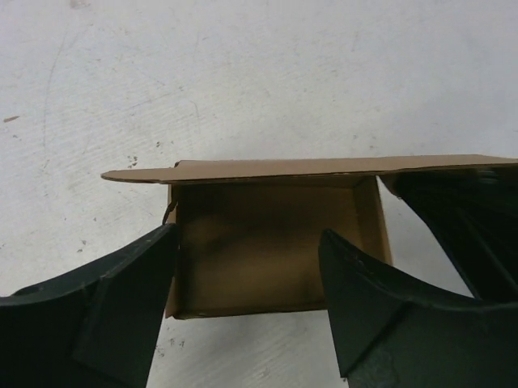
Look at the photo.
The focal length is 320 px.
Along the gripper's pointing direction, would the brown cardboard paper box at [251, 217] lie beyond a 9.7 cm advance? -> No
